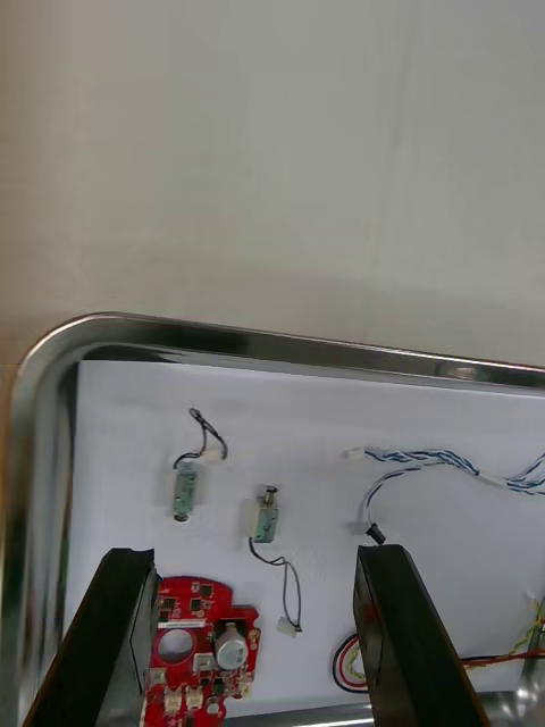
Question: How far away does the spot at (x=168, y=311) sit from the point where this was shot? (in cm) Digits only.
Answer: 20.6

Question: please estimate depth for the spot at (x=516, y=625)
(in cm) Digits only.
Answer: 29.3

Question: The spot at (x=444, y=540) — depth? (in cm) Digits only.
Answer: 26.5

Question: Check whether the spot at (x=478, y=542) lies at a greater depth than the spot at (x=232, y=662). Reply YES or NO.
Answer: YES.

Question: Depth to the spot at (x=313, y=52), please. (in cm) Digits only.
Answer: 19.8

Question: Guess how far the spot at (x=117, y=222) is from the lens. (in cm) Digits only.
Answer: 19.5

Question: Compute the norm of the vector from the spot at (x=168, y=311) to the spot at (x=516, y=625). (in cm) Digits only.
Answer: 30.5

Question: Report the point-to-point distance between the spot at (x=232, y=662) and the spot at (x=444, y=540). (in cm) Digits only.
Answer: 13.9

